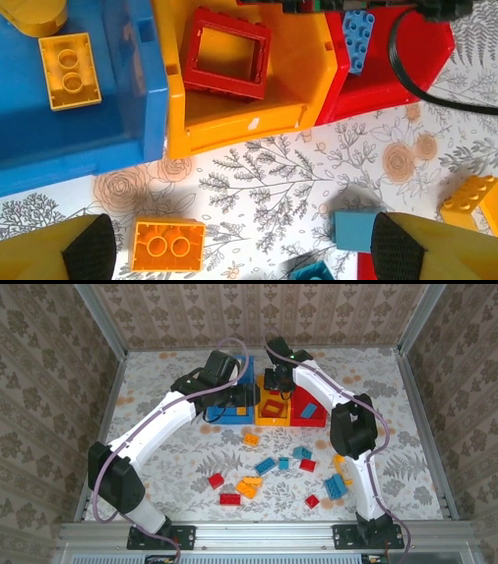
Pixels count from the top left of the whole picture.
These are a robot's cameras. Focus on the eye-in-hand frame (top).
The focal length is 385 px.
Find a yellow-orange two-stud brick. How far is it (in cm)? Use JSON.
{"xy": [70, 70], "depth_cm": 25.8}
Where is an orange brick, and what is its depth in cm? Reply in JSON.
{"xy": [169, 244], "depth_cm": 25.8}
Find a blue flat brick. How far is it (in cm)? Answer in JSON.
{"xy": [356, 39], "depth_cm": 35.2}
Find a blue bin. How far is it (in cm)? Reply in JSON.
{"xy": [139, 3], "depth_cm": 19.0}
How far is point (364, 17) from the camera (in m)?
0.356
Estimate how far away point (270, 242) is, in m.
0.315
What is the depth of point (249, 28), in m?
0.298
